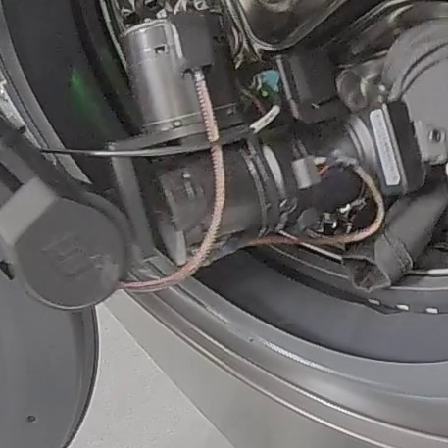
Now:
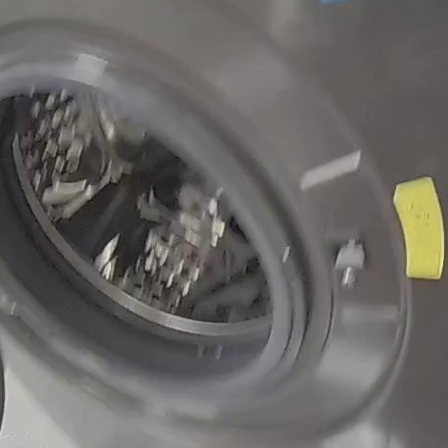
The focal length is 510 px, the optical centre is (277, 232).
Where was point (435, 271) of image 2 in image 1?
out of view
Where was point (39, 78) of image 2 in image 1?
out of view
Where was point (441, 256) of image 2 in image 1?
out of view
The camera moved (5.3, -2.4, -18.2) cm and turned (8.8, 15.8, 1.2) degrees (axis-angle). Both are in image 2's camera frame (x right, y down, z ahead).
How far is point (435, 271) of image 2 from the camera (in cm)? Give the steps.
Match in image 1: out of view, so can't triangulate
Estimated depth ≈ 26.7 cm
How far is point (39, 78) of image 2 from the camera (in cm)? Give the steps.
Match in image 1: out of view, so can't triangulate
Estimated depth ≈ 28.8 cm
